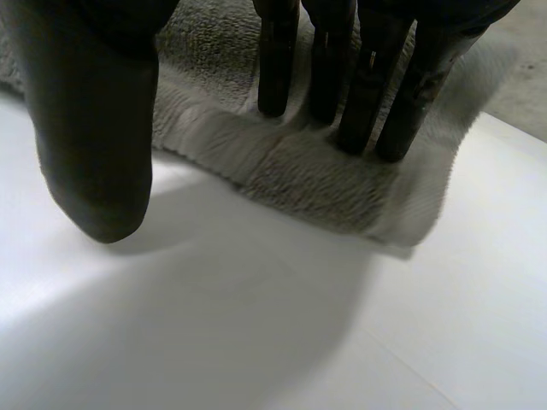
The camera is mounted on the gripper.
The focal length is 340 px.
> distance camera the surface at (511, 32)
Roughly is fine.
48 cm from the camera.
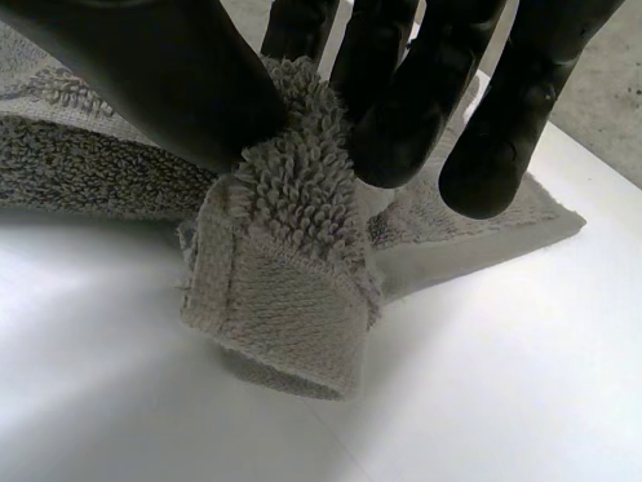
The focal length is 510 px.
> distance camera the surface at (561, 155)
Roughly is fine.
52 cm from the camera.
